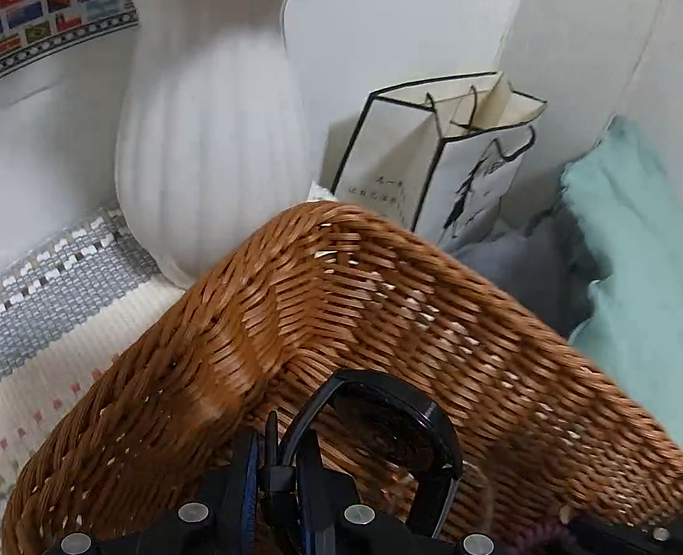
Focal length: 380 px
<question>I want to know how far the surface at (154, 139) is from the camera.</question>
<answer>That's 12.0 centimeters.</answer>
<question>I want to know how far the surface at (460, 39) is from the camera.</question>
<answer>That's 40.5 centimeters.</answer>
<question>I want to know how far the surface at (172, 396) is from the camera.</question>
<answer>That's 11.4 centimeters.</answer>
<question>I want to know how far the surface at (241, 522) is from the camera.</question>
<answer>That's 6.9 centimeters.</answer>
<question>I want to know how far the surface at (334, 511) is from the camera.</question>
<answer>That's 7.7 centimeters.</answer>
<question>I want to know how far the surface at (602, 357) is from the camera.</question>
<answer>That's 20.5 centimeters.</answer>
